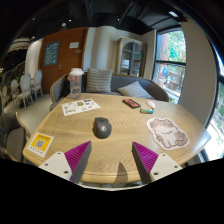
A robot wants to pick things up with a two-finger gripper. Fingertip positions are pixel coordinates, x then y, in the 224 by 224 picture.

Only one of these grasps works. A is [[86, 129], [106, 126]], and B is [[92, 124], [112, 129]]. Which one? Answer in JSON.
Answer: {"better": "B", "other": "finger_hits_object"}

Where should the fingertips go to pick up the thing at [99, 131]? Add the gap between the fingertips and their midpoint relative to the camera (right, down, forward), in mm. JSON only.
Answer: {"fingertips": [[91, 130], [112, 127]], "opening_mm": 90, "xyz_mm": [-39, 70, 348]}

